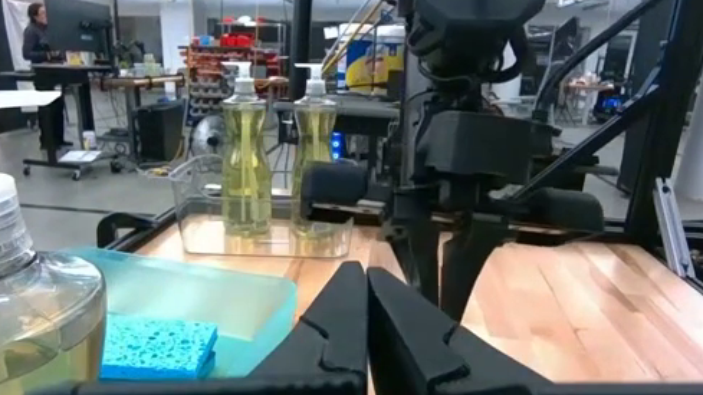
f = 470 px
Q1. Could you estimate how far point column 66, row 112 is from the camera? Say it as you would aloud.
A1. Three hundred sixty-two centimetres

Q2. Is it the case that point column 470, row 354 is closer to the camera than point column 276, row 229? Answer yes or no.
A2. Yes

Q3. What distance is point column 243, row 117 from the camera at? Say it as you would aloud.
A3. Sixty-four centimetres

Q4. Looking at this photo, what's the depth of point column 483, row 155? Say it as you would aloud.
A4. Twenty-five centimetres

Q5. what depth is point column 419, row 243 at
Say it as you would aloud.
A5. Twenty-seven centimetres

Q6. I want to know how far point column 483, row 155 is from point column 276, row 229. Say it as you would aloud.
A6. Thirty-six centimetres

